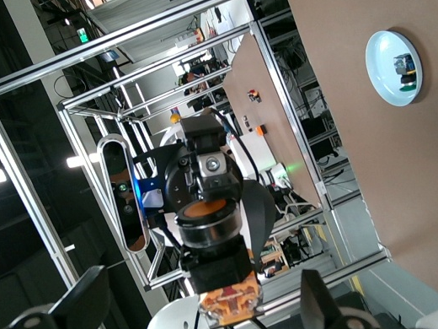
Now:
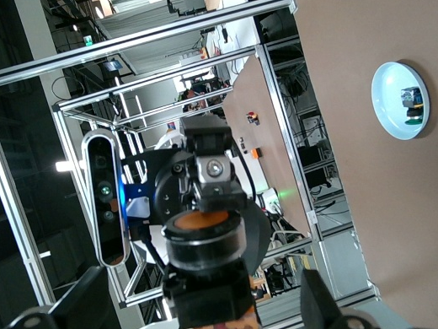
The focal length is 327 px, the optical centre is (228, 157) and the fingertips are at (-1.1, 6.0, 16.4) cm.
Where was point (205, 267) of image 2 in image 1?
[211, 244]
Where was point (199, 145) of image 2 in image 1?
[198, 145]
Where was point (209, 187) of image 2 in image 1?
[209, 180]
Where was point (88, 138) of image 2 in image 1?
[102, 144]
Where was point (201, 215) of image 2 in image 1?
[205, 204]
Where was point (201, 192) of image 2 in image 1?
[203, 186]
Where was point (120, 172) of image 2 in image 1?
[134, 169]
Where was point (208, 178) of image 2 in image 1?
[208, 172]
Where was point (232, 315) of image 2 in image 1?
[237, 280]
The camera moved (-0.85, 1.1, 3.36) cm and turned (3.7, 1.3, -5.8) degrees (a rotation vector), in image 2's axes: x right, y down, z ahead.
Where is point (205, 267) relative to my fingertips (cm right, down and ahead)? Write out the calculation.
Match in image 1: (211, 244)
Lens distortion: small
Corrected for the turn = (211, 244) rotated by (-3.7, -1.3, 5.8) degrees = (193, 265)
Parallax in x = 193 − 205 = -12 px
Pixels from centre = 193 − 228 = -35 px
Depth = (focal length × move right − pixels from centre × move ahead) ÷ parallax = (327 × (-0.85) − (-35) × 3.36) ÷ (-12) = (-277.95 − (-117.6)) ÷ (-12) = -160.35 ÷ (-12) = 13.4 cm
Right of the camera = (x − centre x) × depth ÷ focal length = (205 − 228) × 13.4 ÷ 327 = -0.9 cm
Down from the camera = (y − centre y) × depth ÷ focal length = (267 − 157) × 13.4 ÷ 327 = 4.5 cm
From the fingertips = (right, down, depth) − fingertips = (-0.9, 4.5, 13.4) − (-1.1, 6.0, 16.4) = (0.2, -1.5, -3.0) cm
Between the fingers? no
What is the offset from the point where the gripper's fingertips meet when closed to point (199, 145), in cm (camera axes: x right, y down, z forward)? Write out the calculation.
Match in image 1: (198, 145)
Lens distortion: small
Corrected for the turn = (198, 145) rotated by (-3.7, -1.3, 5.8) degrees = (191, 163)
Parallax in y = 163 − 145 = 18 px
Pixels from centre = 163 − 157 = 6 px
Depth = (focal length × move down − pixels from centre × move ahead) ÷ parallax = (327 × 1.1 − 6 × 3.36) ÷ 18 = (359.7 − 20.16) ÷ 18 = 339.54 ÷ 18 = 18.9 cm
Right of the camera = (x − centre x) × depth ÷ focal length = (199 − 228) × 18.9 ÷ 327 = -1.7 cm
Down from the camera = (y − centre y) × depth ÷ focal length = (145 − 157) × 18.9 ÷ 327 = -0.7 cm
From the fingertips = (right, down, depth) − fingertips = (-1.7, -0.7, 18.9) − (-1.1, 6.0, 16.4) = (-0.6, -6.7, 2.5) cm
Between the fingers? no
